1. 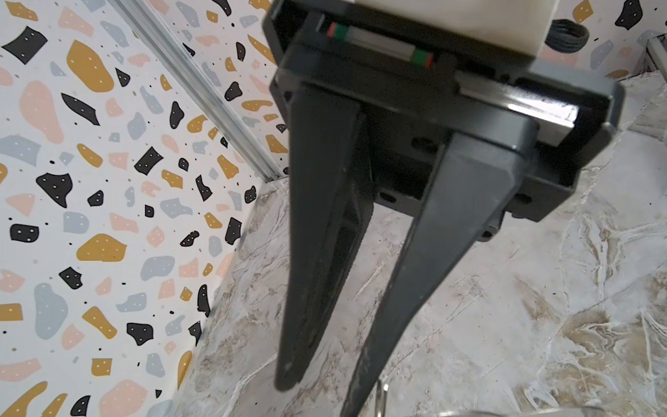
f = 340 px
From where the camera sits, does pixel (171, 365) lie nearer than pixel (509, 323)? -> no
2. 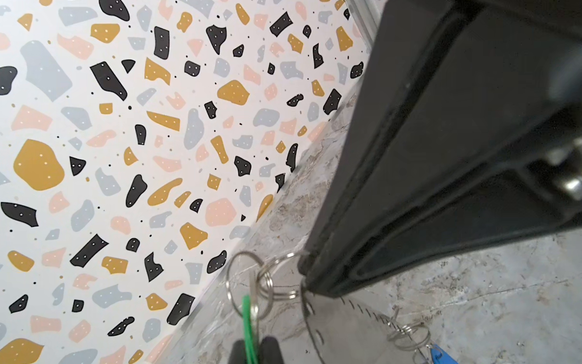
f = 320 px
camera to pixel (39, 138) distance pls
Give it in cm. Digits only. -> 40.2
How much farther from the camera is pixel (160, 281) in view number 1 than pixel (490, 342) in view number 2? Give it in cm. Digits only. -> 27.0
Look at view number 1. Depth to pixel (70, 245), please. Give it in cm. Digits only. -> 50.7
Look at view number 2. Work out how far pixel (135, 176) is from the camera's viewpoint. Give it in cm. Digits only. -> 49.0
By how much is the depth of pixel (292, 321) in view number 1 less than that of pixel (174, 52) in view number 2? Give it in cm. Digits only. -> 40.6
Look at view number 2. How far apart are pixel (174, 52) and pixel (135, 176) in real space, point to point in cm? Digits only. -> 19.8
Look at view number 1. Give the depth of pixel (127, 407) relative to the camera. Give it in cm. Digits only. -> 50.9
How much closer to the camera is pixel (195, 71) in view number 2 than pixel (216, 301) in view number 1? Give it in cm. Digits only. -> 13.5
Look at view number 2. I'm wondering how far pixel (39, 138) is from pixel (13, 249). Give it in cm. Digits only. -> 14.7
